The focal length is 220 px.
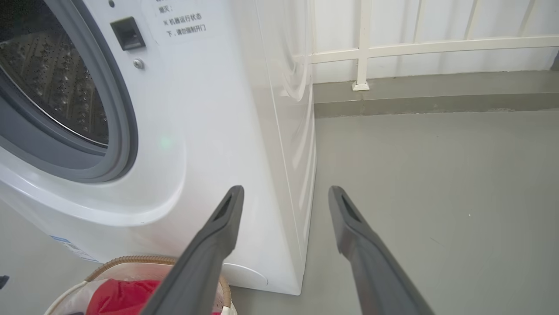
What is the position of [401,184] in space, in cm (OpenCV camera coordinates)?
(37.6, 2.8, 64.4)

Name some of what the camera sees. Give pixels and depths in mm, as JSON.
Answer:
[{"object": "white railing", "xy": [362, 48], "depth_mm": 931}]

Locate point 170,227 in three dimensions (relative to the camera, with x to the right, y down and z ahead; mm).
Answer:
(-166, 81, 334)

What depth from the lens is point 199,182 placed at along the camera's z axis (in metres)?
0.25

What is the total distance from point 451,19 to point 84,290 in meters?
1.51

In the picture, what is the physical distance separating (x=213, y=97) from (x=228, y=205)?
11.4 cm

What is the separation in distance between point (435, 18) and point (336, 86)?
1.633 feet

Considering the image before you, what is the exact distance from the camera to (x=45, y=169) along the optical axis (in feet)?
1.12

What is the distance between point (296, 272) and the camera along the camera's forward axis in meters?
0.37

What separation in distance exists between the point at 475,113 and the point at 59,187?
134.5 cm

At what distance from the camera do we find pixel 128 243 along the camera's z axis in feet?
1.37

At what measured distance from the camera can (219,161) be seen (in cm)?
22.1

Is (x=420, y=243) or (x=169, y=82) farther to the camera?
(x=420, y=243)

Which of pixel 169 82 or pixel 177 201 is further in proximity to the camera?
pixel 177 201

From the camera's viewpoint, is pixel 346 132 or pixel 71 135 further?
pixel 346 132

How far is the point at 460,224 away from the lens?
51.4 cm

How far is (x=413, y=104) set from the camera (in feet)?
3.01

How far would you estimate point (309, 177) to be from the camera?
547 millimetres
